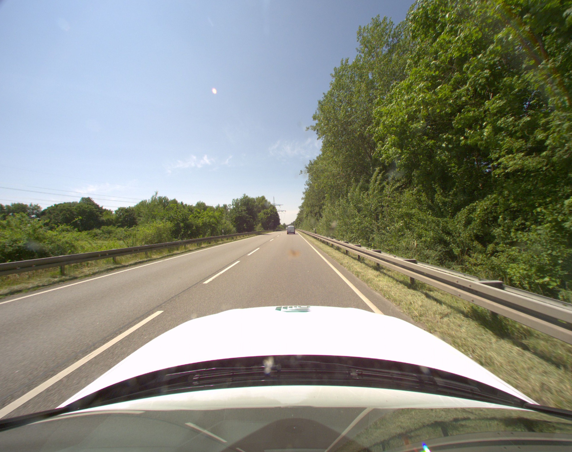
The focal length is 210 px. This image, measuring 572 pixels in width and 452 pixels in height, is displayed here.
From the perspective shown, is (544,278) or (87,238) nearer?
(544,278)

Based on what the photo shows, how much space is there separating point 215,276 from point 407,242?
26.6ft

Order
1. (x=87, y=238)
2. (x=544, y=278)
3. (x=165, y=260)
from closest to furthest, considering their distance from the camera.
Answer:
1. (x=544, y=278)
2. (x=165, y=260)
3. (x=87, y=238)

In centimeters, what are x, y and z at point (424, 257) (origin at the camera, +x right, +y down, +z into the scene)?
(561, 136, 894)

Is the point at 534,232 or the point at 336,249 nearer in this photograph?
the point at 534,232

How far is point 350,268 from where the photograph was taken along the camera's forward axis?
7464mm

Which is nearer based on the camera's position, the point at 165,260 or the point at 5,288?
the point at 5,288

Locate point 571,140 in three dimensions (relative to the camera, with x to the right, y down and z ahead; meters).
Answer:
(6.09, -1.79, 4.62)

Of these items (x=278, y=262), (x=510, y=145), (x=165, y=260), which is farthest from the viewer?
(x=165, y=260)

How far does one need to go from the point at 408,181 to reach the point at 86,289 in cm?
1473

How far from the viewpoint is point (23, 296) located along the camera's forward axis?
495 centimetres

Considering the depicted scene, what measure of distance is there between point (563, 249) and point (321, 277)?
5.31 m

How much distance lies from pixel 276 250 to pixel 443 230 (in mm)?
8969

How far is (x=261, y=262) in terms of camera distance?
909 cm

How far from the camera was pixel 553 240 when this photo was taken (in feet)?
16.8

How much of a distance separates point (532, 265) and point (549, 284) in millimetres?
489

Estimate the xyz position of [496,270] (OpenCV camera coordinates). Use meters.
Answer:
(5.88, 1.28, 6.09)

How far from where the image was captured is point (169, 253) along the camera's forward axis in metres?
12.6

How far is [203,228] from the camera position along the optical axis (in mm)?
24265

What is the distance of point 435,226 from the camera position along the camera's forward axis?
879cm

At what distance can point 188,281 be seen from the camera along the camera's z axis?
614 centimetres

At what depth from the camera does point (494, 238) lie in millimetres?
7219

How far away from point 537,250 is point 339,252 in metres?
7.19
